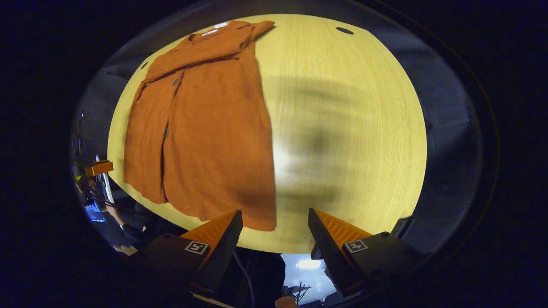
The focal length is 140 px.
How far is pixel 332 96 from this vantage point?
179mm

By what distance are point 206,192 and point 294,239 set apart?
157 millimetres

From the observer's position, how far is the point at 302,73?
0.184 metres

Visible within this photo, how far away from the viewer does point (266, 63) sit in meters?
0.189

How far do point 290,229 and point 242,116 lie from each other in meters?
0.199

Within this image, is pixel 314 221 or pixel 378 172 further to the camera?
pixel 378 172

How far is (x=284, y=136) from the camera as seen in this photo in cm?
18.2

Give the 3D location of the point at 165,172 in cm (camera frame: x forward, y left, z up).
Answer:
(19.3, 19.8, -3.1)

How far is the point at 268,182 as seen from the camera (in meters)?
0.179

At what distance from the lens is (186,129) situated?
190 mm

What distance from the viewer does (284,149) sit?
0.596 ft

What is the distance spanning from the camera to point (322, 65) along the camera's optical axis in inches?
7.19

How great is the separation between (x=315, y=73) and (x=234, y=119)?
0.514ft

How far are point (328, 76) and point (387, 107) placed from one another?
12.6 cm

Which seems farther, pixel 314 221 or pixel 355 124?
pixel 355 124

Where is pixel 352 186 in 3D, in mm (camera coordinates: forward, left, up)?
(172, -111, -48)
